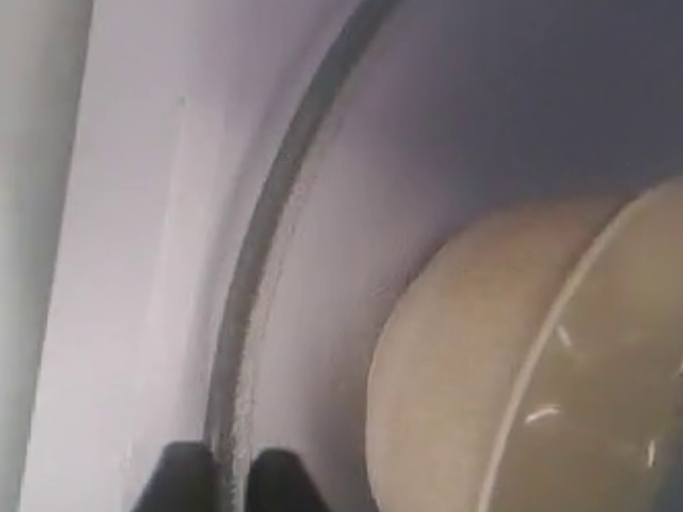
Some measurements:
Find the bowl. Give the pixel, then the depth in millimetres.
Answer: <566, 405>, 299 mm
